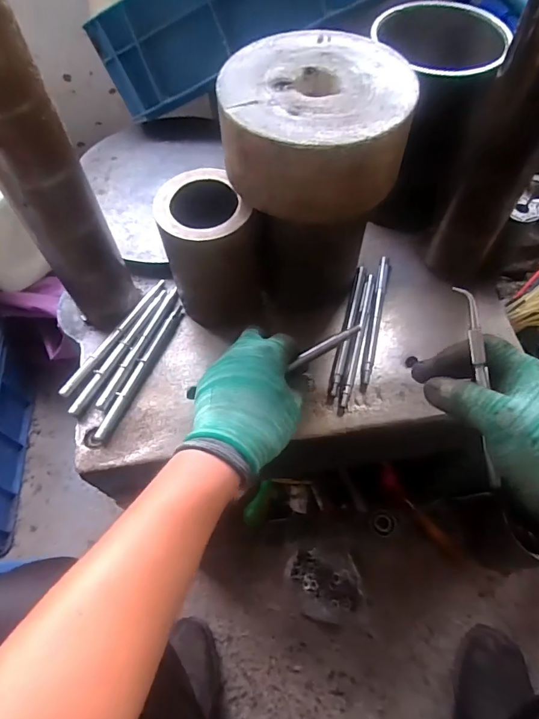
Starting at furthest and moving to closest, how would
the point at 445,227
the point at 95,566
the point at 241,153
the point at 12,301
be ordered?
1. the point at 12,301
2. the point at 445,227
3. the point at 241,153
4. the point at 95,566

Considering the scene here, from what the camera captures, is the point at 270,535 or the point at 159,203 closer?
the point at 159,203

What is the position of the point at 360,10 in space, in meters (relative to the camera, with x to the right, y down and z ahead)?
(0.114, -0.436, 0.561)

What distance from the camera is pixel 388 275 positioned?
516 mm

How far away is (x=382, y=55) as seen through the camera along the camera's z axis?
350mm

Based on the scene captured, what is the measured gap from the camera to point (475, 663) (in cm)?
67.7

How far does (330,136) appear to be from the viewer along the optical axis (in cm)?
30.1

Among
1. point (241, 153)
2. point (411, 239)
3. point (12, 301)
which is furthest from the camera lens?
point (12, 301)

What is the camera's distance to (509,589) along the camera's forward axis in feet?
2.49

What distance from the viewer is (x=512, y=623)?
2.463 ft

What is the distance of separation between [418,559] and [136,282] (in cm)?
64.1

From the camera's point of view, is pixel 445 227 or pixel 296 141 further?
pixel 445 227

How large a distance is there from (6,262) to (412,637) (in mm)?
939

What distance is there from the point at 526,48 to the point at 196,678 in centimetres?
81.0

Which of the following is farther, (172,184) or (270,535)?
(270,535)

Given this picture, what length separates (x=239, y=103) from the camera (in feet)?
1.06

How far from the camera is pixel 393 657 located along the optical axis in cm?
71.2

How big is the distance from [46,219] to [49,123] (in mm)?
73

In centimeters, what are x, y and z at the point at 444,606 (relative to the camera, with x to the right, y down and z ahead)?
(28.8, 40.6, 74.1)

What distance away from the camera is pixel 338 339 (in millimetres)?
419

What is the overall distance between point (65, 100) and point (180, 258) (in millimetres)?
720

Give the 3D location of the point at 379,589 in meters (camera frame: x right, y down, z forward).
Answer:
(0.184, 0.385, 0.751)

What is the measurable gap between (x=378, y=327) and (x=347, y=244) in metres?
0.10
